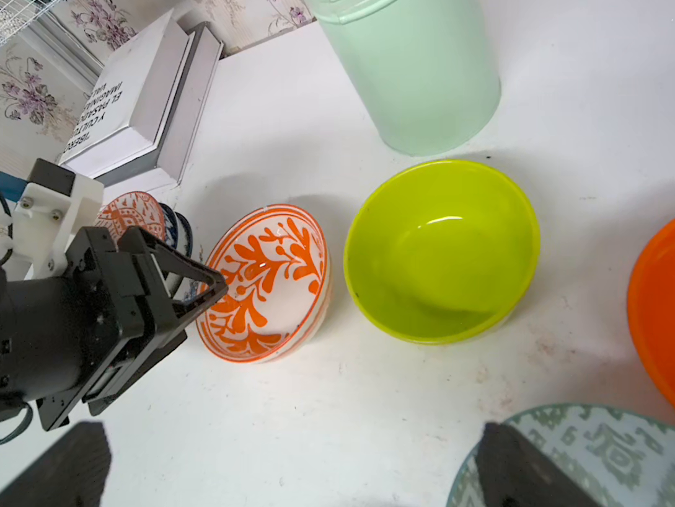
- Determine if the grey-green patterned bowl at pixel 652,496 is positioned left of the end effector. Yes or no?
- no
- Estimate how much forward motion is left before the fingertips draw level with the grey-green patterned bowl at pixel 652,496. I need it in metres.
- Roughly 0.042 m ahead of the tips.
